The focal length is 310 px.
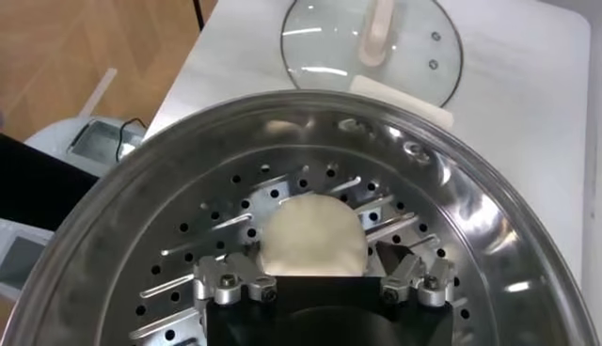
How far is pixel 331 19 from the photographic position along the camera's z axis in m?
0.494

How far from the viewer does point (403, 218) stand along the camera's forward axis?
250 millimetres

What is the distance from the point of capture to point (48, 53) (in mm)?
1366

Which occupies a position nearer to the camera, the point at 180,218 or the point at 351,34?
the point at 180,218

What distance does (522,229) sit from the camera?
17.2 cm

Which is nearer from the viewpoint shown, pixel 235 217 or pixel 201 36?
pixel 235 217

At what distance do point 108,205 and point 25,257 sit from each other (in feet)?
2.981

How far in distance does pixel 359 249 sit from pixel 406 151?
80 mm

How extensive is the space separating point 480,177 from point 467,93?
0.341m

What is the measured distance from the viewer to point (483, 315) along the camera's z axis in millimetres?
218

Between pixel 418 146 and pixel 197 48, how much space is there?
0.393 metres

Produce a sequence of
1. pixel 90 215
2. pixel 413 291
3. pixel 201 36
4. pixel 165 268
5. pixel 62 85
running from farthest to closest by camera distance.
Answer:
pixel 62 85 → pixel 201 36 → pixel 165 268 → pixel 90 215 → pixel 413 291

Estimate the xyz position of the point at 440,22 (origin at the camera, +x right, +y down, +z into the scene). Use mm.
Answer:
(223, -249, 500)

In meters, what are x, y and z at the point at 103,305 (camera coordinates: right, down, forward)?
(-0.135, 0.088, 0.206)

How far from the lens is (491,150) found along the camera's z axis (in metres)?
0.441

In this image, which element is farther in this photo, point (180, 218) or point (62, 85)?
point (62, 85)

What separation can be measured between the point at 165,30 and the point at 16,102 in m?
0.685

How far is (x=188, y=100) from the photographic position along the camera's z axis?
0.440 m

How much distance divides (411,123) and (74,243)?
0.218 meters

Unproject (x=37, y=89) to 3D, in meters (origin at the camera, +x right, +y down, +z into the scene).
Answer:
(-1.147, -0.362, 1.310)

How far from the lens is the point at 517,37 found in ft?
1.664

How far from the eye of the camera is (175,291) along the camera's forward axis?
22.8 centimetres

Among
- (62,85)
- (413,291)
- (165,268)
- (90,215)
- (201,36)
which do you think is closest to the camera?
(413,291)
